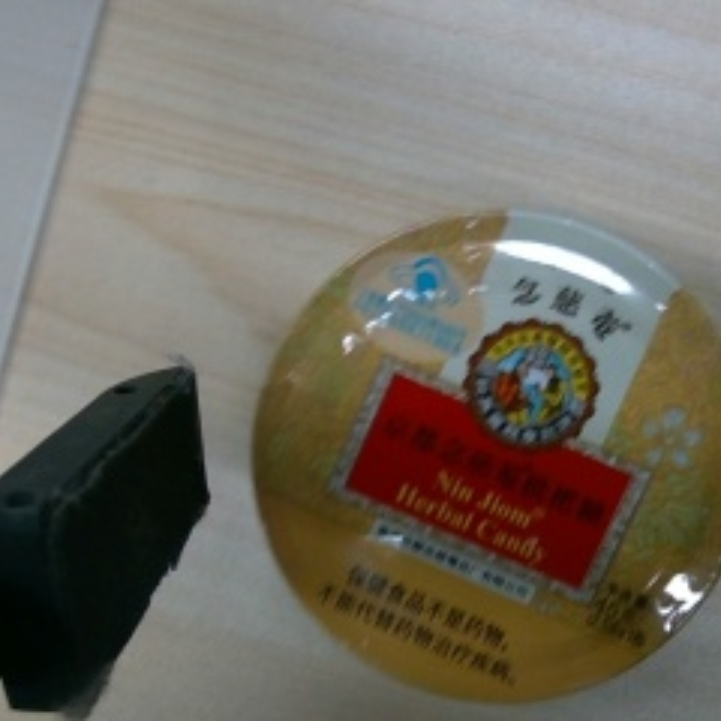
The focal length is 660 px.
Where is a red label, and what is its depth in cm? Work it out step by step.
Pixel: (521, 503)
Endpoints: (368, 430), (608, 533)
Size in the image = sqrt((608 - 368)^2 + (533 - 430)^2) = 261 px
Real size ≈ 3.7 cm
Distance = focal length * real size / size in the image = 660 * 3.7 / 261 = 9.4 cm
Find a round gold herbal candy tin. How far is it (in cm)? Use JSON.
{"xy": [503, 425], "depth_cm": 9.1}
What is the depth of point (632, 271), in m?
0.090
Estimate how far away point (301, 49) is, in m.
0.112
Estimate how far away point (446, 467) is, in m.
0.092
